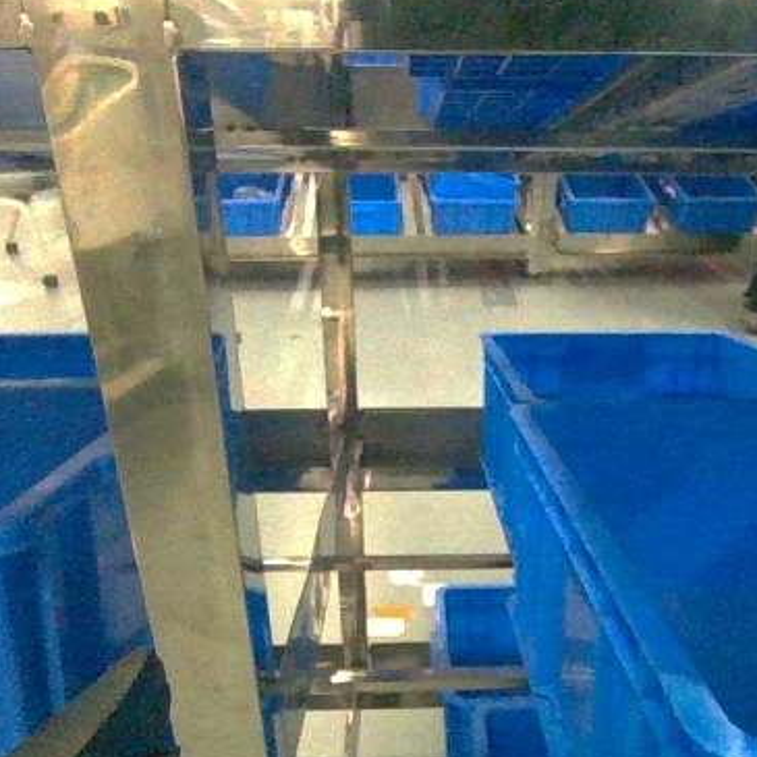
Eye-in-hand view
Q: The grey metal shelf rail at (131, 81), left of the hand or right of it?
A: left
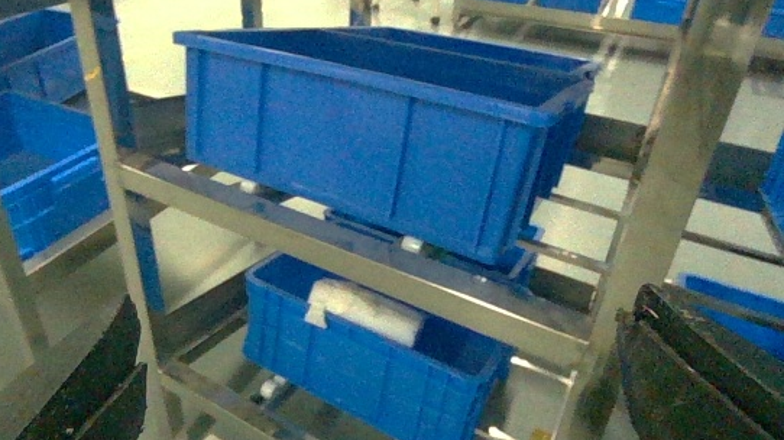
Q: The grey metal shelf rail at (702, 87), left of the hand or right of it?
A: right
